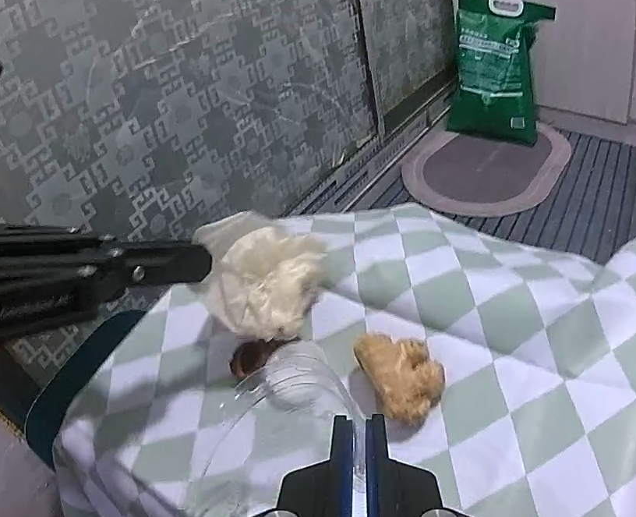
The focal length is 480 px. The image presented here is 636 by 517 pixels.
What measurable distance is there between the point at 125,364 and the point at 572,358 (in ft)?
0.784

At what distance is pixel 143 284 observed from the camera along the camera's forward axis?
0.648 ft

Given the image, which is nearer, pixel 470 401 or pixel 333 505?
pixel 333 505

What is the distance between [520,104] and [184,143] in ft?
3.066

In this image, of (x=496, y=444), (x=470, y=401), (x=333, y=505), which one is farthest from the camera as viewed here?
(x=470, y=401)

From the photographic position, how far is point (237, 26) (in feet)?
2.288

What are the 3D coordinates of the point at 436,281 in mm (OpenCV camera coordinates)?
(62, 12, 246)

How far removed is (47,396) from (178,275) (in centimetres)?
41.3

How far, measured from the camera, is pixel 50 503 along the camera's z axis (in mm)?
543

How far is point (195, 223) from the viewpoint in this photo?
745mm

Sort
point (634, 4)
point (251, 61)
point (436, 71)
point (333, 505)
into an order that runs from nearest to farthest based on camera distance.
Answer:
point (333, 505) < point (251, 61) < point (634, 4) < point (436, 71)

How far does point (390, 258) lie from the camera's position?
0.276 meters

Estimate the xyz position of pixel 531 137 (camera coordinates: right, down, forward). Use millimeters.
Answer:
(589, -351, 1219)

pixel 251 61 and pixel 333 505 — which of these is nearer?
pixel 333 505

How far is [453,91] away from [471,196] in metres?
0.504

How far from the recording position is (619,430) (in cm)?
16.0

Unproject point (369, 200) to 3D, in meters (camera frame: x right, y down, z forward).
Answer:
(0.119, -0.137, 1.122)

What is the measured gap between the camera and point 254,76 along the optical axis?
0.763 metres

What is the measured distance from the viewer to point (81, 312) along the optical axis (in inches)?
5.95

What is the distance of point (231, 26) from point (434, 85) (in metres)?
0.874

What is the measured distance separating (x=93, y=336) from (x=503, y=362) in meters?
0.502

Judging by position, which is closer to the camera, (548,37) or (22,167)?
(22,167)

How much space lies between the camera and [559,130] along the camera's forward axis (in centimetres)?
127.6
